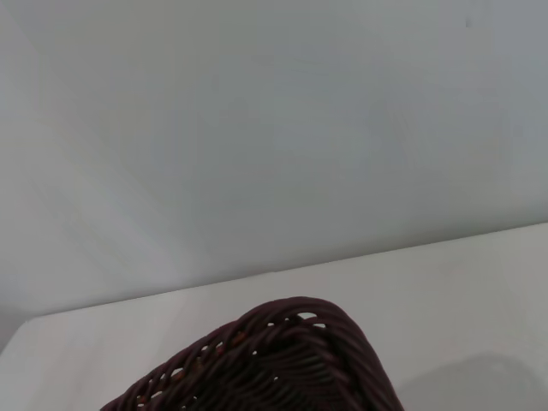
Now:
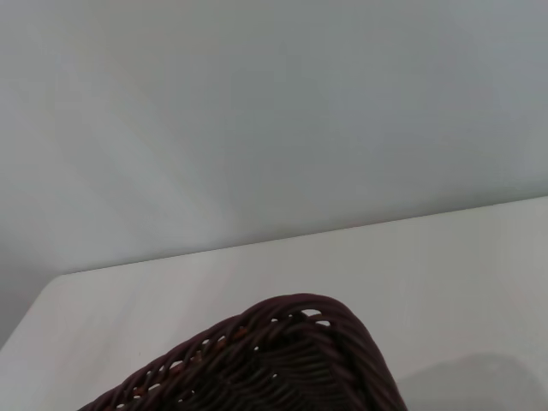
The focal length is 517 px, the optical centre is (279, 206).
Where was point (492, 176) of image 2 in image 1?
[442, 215]
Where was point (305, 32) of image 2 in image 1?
[256, 89]
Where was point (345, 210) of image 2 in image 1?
[307, 248]
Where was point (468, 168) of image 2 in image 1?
[419, 207]
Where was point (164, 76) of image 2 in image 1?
[126, 130]
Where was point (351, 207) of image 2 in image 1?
[313, 245]
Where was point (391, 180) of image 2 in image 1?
[348, 219]
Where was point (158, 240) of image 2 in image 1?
[129, 281]
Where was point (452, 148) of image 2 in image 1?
[402, 190]
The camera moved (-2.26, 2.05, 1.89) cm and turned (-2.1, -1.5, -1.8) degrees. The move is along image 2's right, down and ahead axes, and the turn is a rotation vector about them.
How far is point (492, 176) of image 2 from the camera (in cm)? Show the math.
In image 1: (442, 215)
Lens distortion: small
With the camera's turn undone = (442, 215) rotated by (2.1, 1.5, 1.8) degrees = (457, 201)
Shift in x = 457 - 492 = -35 px
Pixels from centre = 457 - 279 = 178 px
Depth = (focal length * move right - pixels from centre * move ahead) / shift = (517 * (-2.26) - 178 * 1.89) / (-35) = (-1168.42 - 336.42) / (-35) = -1504.84 / (-35) = 43.0 cm
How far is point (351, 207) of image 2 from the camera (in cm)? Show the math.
In image 1: (313, 245)
Lens distortion: small
With the camera's turn undone = (313, 245) rotated by (2.1, 1.5, 1.8) degrees = (326, 227)
Shift in x = 326 - 351 = -25 px
Pixels from centre = 326 - 279 = 47 px
Depth = (focal length * move right - pixels from centre * move ahead) / shift = (517 * (-2.26) - 47 * 1.89) / (-25) = (-1168.42 - 88.83) / (-25) = -1257.25 / (-25) = 50.3 cm
